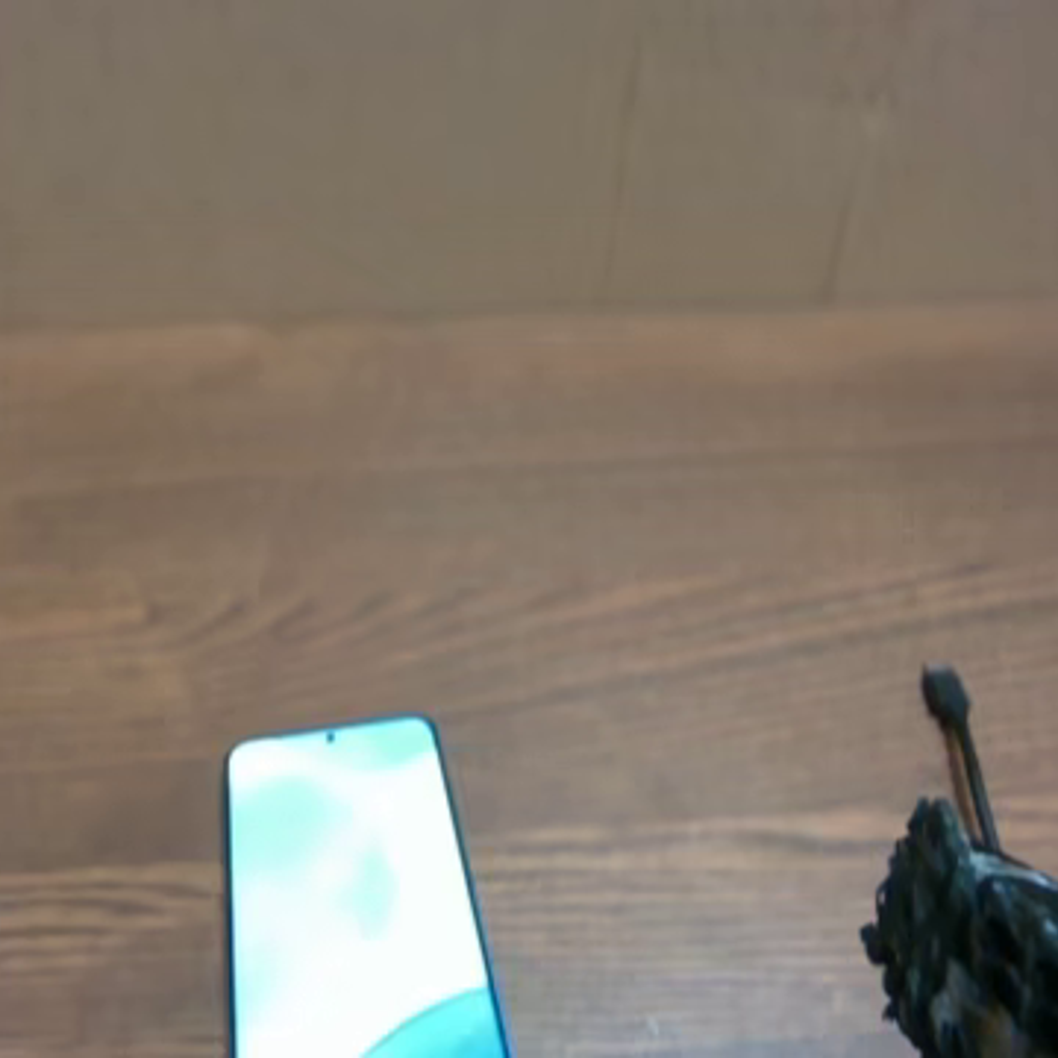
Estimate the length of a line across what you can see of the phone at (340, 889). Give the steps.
True size: about 7.4 cm
Edge pixels: (229, 893), (470, 886)
Size in pixels = sqrt((470 - 229)^2 + (893 - 886)^2) = 241 px
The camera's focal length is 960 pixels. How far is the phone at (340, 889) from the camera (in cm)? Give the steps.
Distance from the camera = focal length * true size / size in pixels = 960 * 7.4 / 241 = 29.5 cm
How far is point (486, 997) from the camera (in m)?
0.266
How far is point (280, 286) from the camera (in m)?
0.587
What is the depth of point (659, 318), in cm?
60.6
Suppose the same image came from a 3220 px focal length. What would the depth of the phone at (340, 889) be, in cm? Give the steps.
Distance from the camera = focal length * true size / size in pixels = 3220 * 7.4 / 241 = 98.9 cm
